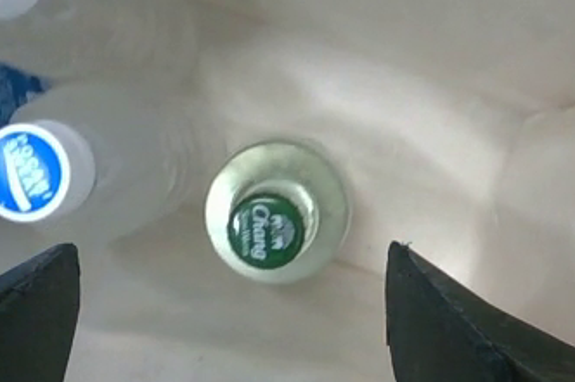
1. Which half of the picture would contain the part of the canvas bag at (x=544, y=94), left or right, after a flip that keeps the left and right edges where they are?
right
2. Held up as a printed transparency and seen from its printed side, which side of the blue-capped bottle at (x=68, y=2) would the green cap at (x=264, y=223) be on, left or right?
right
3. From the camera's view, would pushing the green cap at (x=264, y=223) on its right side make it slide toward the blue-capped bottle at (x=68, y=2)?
yes
